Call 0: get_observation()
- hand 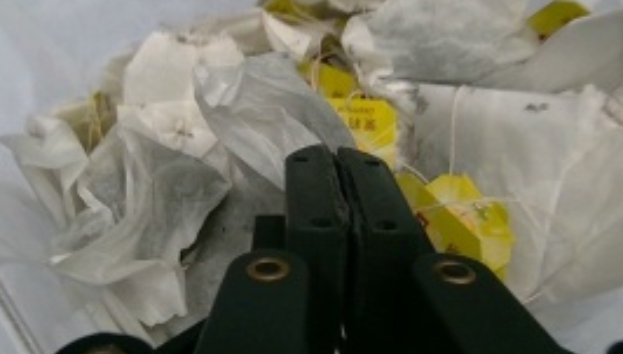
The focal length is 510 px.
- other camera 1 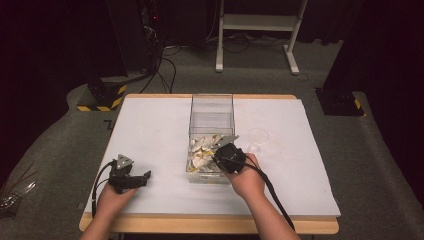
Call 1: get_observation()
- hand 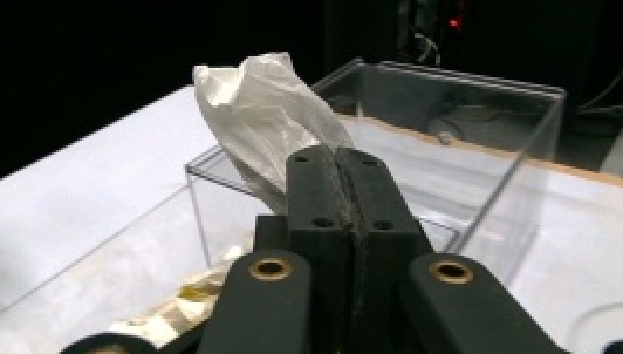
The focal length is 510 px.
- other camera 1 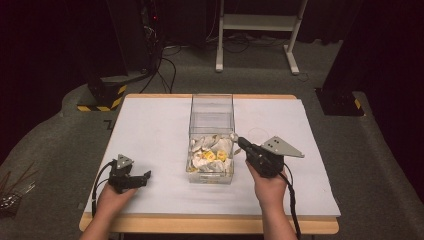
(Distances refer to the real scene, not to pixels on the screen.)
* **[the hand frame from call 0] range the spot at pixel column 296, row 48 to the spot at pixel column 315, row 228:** 8.2 centimetres
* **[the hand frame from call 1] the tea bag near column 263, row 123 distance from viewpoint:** 13.1 centimetres
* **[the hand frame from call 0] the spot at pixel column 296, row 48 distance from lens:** 14.8 centimetres
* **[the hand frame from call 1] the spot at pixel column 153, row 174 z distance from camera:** 50.4 centimetres
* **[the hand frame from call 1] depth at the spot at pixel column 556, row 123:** 32.3 centimetres
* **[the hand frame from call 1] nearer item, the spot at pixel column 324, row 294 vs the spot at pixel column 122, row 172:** the spot at pixel column 324, row 294
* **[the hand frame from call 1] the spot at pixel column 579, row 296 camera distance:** 33.1 centimetres
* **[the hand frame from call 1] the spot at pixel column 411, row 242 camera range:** 8.1 centimetres
